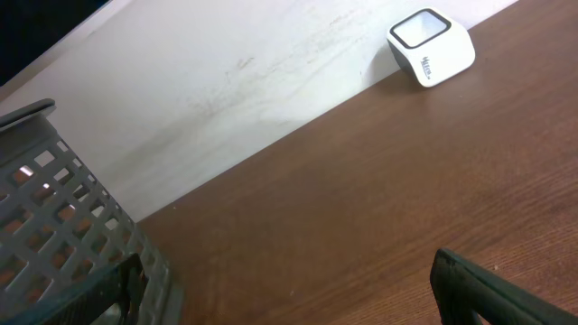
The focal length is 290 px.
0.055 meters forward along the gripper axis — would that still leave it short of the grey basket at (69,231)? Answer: yes
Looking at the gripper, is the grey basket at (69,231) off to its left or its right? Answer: The answer is left.
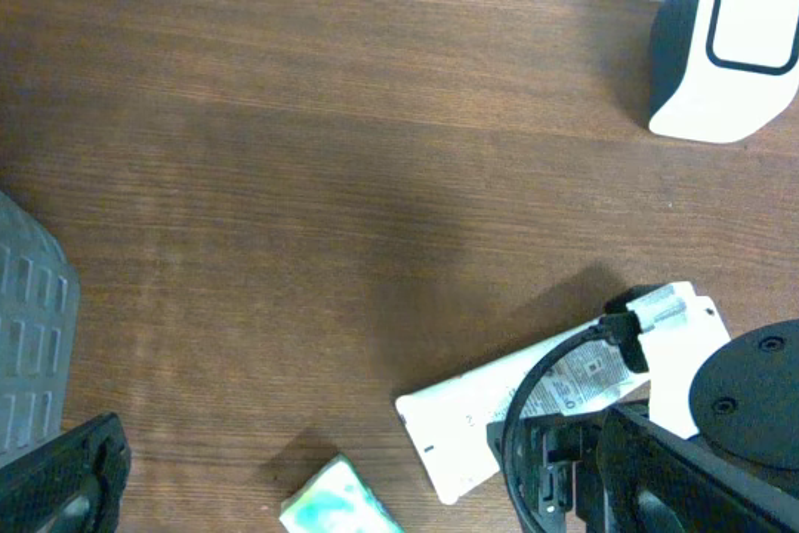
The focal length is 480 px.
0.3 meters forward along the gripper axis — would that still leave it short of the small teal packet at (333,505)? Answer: no
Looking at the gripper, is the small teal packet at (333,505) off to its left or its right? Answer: The answer is left.
